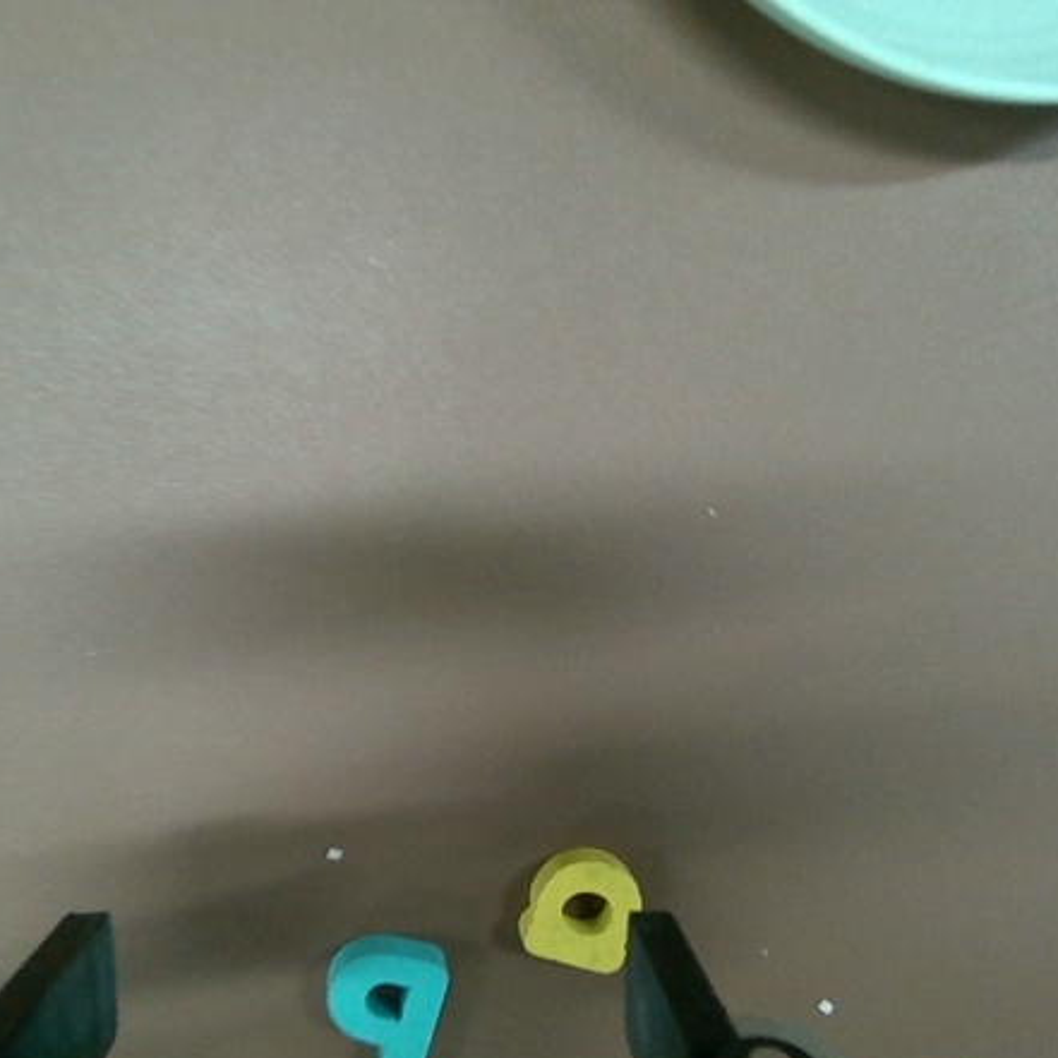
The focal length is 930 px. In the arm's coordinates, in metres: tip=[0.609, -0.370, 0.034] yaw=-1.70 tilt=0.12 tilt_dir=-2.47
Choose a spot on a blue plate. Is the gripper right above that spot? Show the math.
Blue plate: at (989, 49)
Going straight down, the gripper lands at: (366, 831)
Offset right in the picture ≈ 0.131 m
Offset up in the picture ≈ 0.162 m
Picture right, in the arm's axes = (cos(yaw), sin(yaw)) = (cos(-1.70), sin(-1.70)) = (-0.129, -0.992)
Picture up, in the arm's axes = (-sin(yaw), cos(yaw)) = (0.992, -0.129)
Move = offset right × picture right + offset up × picture up = 0.131 × (-0.129, -0.992) + 0.162 × (0.992, -0.129) = (0.144, -0.151) m
Target = tip + move = (0.609, -0.370) + (0.144, -0.151) = (0.753, -0.521) m
Distance to move = √(0.144² + (-0.151)²) = 0.209 m
Lined up (within 0.02 m)? 0.209 ≥ 0.02, so no
